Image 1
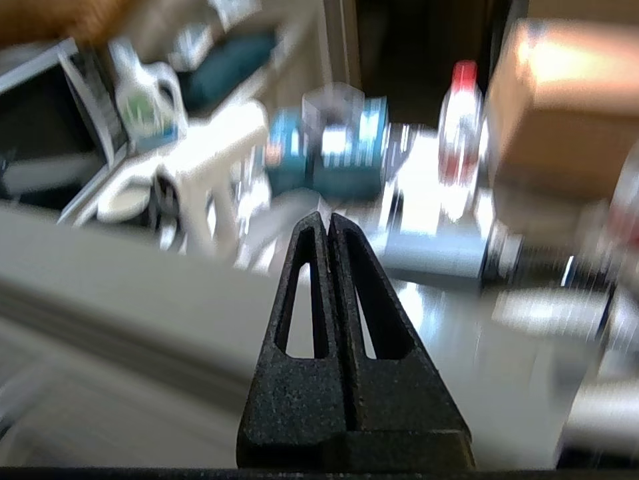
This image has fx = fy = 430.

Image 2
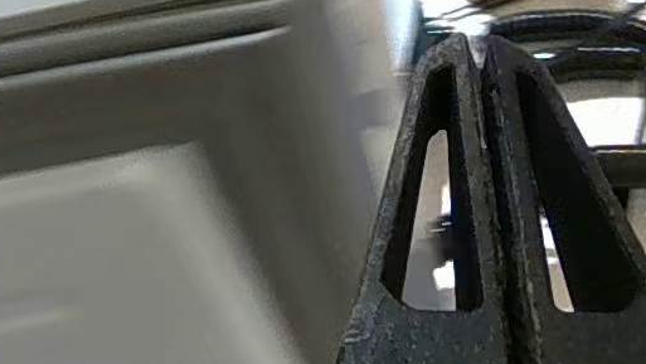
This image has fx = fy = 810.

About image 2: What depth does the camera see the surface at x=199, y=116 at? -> 18.0 centimeters
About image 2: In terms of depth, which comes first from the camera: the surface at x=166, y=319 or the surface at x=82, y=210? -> the surface at x=82, y=210
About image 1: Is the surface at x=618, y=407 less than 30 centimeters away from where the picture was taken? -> nope
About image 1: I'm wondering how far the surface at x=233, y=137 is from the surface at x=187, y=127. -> 53.6 centimeters
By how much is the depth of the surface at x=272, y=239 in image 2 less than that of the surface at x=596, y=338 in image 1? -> 26.3 centimeters
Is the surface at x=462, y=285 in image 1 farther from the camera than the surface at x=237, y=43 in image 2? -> yep
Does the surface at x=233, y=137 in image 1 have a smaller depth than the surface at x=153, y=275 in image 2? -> nope
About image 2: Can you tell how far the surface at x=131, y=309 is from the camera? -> 22.5 centimeters
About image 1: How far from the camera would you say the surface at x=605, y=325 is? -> 48.4 centimeters
